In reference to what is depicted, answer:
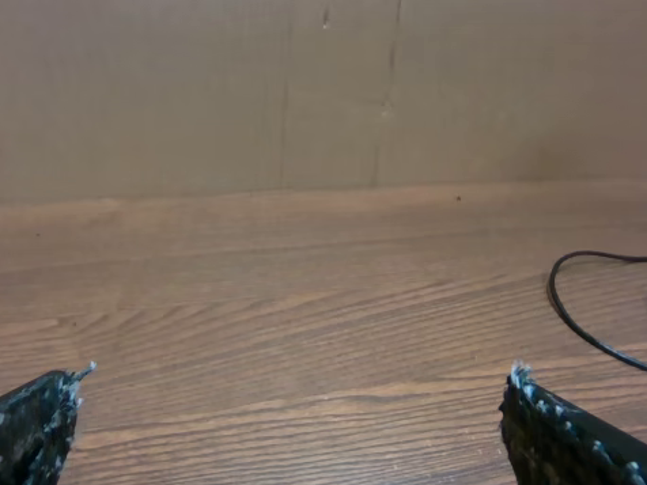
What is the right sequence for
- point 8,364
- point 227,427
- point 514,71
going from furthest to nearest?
point 514,71 → point 8,364 → point 227,427

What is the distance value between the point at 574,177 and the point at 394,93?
0.39 m

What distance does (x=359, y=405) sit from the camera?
1.025 feet

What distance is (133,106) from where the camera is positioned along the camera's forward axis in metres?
0.53

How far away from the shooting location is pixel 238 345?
352mm

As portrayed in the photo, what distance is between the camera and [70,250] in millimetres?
453

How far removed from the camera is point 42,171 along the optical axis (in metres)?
0.53

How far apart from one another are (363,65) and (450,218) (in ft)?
0.77

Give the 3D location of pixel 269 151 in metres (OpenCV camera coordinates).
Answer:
(-0.075, -0.126, 0.610)

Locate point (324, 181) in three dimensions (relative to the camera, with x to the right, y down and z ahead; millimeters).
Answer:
(0, -90, 656)

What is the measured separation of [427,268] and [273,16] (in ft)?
1.16

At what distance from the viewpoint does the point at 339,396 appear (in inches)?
12.52

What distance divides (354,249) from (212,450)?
11.30 inches

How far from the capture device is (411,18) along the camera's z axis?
58.9 centimetres

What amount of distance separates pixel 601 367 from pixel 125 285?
421mm

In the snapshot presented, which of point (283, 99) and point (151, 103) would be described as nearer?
point (151, 103)

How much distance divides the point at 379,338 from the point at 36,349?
0.900ft

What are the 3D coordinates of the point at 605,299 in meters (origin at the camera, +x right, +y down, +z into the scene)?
(0.284, 0.058, 0.460)

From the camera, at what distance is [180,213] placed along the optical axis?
54.8cm

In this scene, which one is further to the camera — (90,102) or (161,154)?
(161,154)

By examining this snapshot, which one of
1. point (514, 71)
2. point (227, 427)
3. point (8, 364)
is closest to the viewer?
point (227, 427)

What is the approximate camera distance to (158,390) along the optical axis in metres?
0.30

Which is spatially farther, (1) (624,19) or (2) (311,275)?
(1) (624,19)
